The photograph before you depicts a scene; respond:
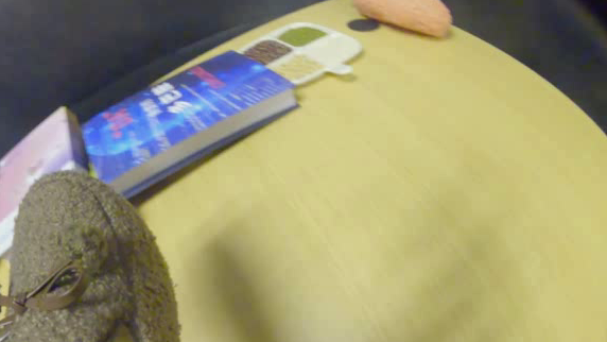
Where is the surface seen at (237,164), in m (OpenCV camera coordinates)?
(-0.079, -0.010, 0.418)

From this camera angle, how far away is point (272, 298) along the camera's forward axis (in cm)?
29.3

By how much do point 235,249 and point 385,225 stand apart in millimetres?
153

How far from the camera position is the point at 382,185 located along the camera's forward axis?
1.169 feet

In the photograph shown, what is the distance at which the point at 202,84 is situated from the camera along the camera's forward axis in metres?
0.482

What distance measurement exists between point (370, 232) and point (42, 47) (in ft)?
2.367

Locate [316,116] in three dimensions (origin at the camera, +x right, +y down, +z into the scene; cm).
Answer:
(2.0, -8.0, 44.8)

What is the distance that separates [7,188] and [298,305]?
1.449ft

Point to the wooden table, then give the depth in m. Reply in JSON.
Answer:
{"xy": [420, 263], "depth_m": 0.291}

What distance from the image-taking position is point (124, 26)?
0.621 m

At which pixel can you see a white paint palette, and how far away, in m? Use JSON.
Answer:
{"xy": [311, 49], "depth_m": 0.538}

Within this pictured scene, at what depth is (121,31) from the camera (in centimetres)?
62.7

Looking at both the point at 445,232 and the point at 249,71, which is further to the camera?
the point at 249,71

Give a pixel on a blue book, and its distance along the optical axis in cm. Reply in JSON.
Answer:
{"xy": [187, 120], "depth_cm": 41.5}

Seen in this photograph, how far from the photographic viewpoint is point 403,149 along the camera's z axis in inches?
15.14

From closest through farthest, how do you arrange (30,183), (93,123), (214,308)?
(214,308)
(30,183)
(93,123)

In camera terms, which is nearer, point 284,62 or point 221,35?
point 284,62

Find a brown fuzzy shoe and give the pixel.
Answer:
(93, 286)

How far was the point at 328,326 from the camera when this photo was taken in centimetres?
26.7

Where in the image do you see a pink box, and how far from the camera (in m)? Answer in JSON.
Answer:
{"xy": [33, 170], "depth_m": 0.379}

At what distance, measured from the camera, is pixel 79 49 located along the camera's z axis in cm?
60.0

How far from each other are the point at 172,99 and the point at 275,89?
0.480ft
